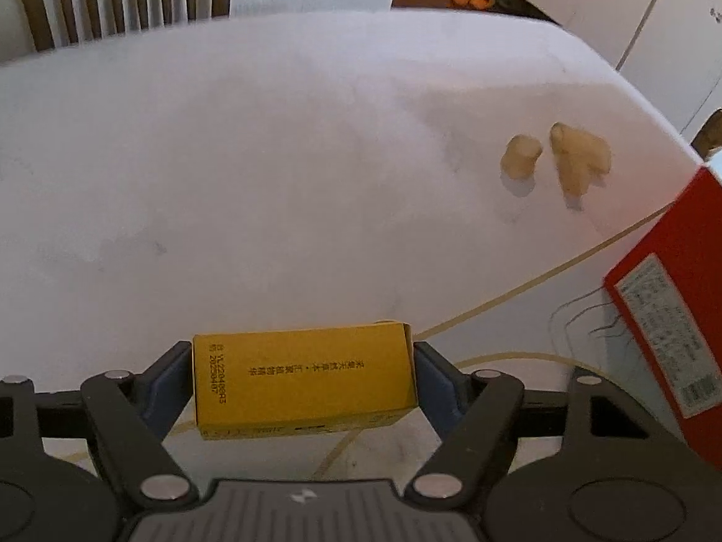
Relative to the camera, the table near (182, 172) sits at a depth of 10 in.
In this image, the depth of the yellow carton is roughly 5 in.
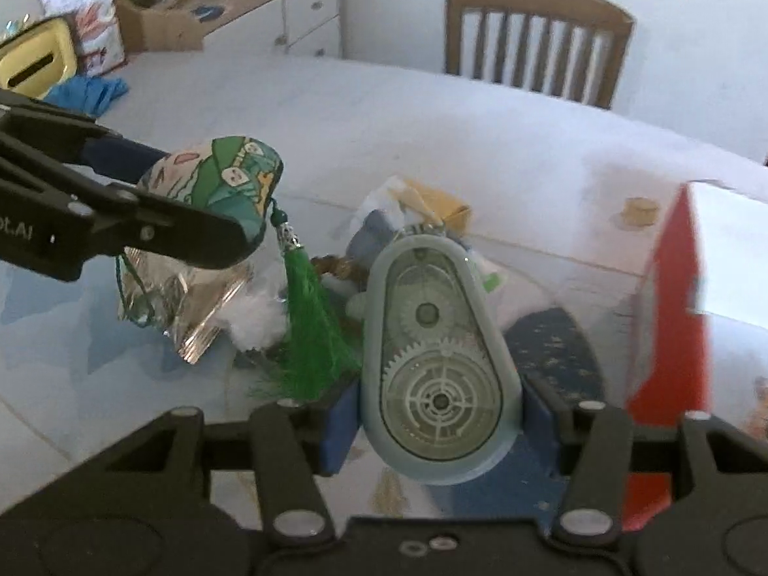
Relative to the camera, the white table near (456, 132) sits at a depth of 20 in.
In this image, the depth of the silver foil packet is roughly 12 in.
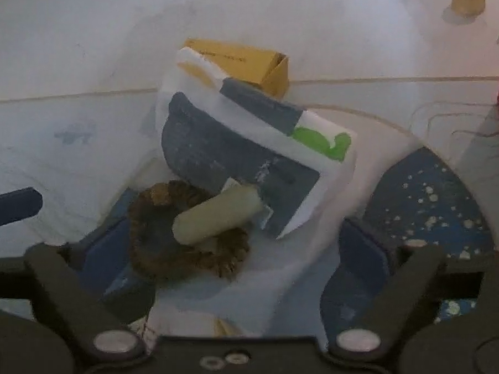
Relative to the camera, the pale cylinder sits at a depth of 8 in.
